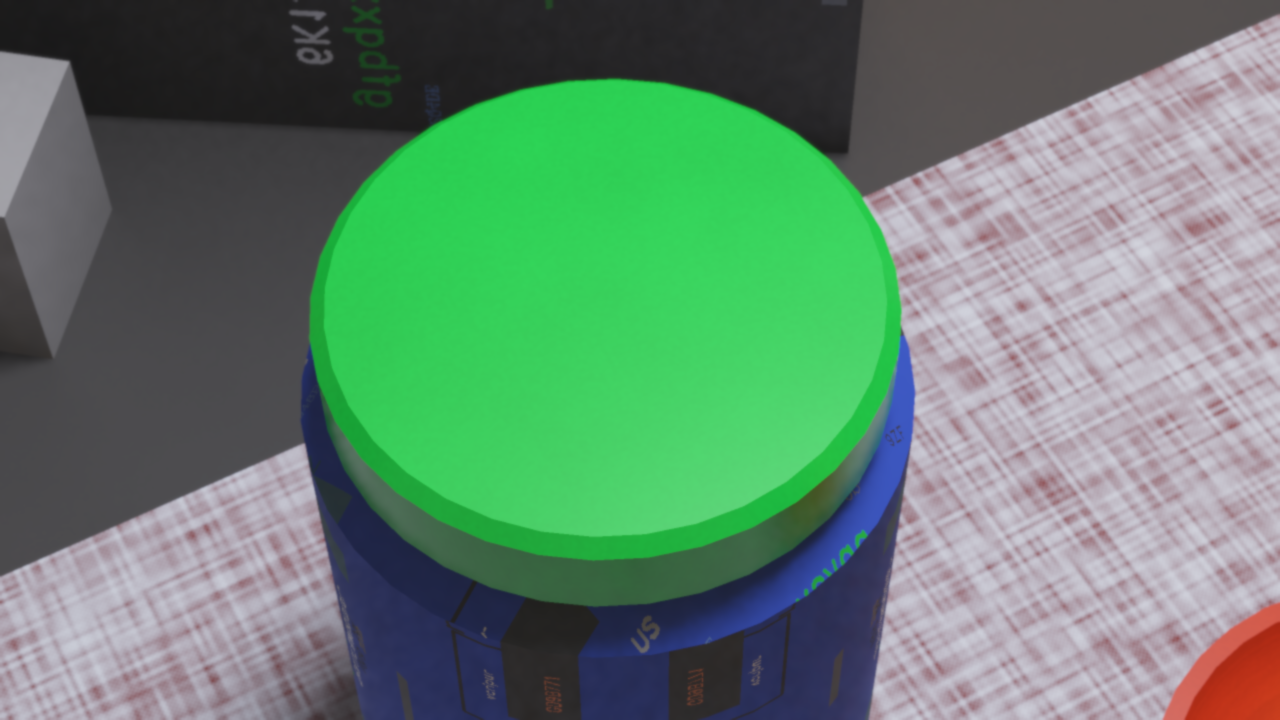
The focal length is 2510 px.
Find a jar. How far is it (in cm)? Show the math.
Pixel: (609, 416)
Edge pixels: (301, 399), (914, 399)
Apparent size = 914 - 301 = 613 px
Physical size ≈ 8.0 cm
Depth = focal length · physical size / apparent size = 2510 · 8.0 / 613 = 32.8 cm
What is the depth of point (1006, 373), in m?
0.445
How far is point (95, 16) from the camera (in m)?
0.458
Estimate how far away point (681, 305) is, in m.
0.311
